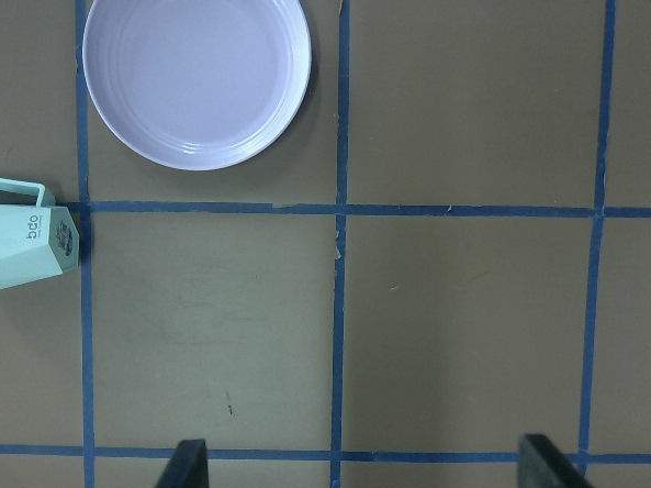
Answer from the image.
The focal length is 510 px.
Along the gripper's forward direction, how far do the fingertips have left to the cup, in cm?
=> 26.2
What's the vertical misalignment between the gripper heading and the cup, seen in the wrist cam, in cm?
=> up by 4.0
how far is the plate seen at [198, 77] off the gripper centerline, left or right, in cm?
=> left by 12.7
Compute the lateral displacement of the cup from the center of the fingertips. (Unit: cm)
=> left by 26.5
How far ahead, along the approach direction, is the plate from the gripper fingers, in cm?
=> 32.8
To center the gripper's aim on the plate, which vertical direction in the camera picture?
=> up
